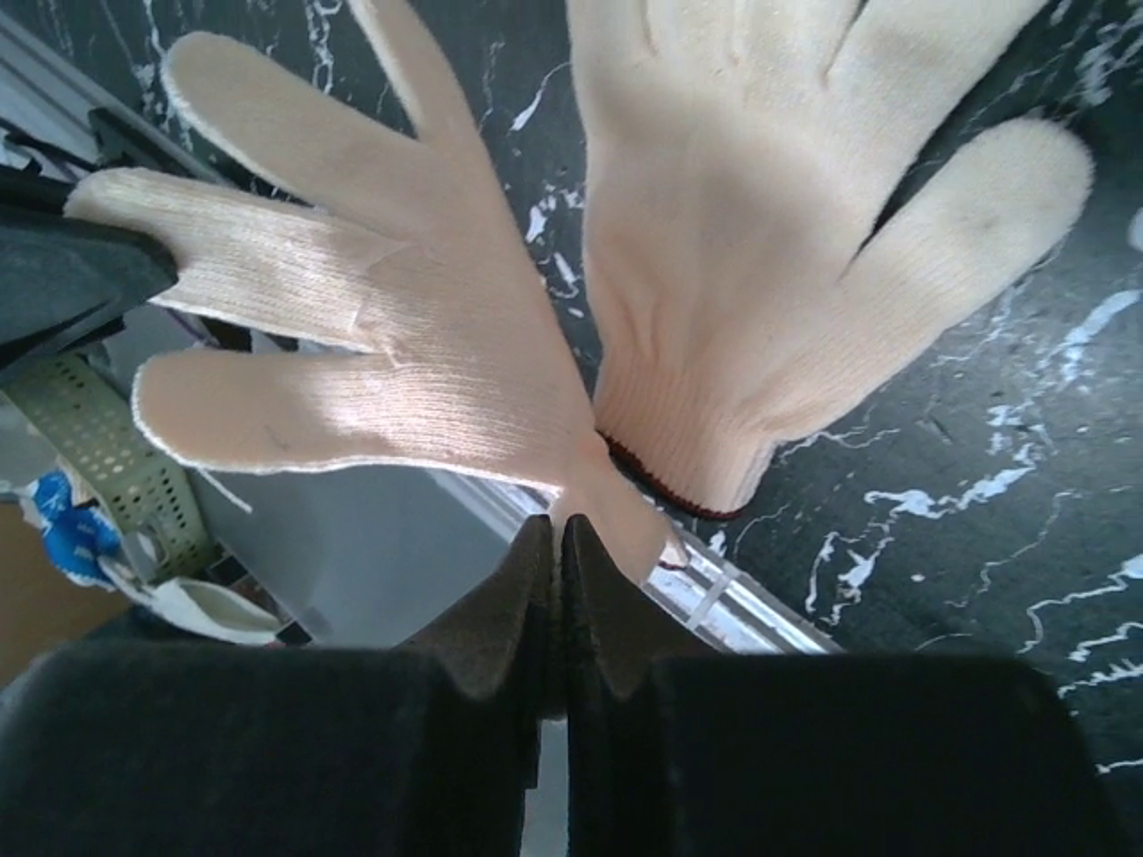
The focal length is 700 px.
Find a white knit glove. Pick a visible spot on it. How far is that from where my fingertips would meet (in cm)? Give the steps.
Where the fingertips would meet: at (561, 528), depth ~ 14.9 cm
White knit glove: at (756, 125), depth ~ 18.4 cm
Forward = object depth - fingertip depth = 18.4 - 14.9 = 3.5 cm
Right of the fingertips ~ 5.1 cm
Down from the fingertips ~ -10.2 cm
Straight-line distance = sqrt(forward**2 + right**2 + down**2) = sqrt(3.5**2 + 5.1**2 + (-10.2)**2) = 11.9 cm
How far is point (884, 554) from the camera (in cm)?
23.5
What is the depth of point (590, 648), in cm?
7.7
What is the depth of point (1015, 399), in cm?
18.3
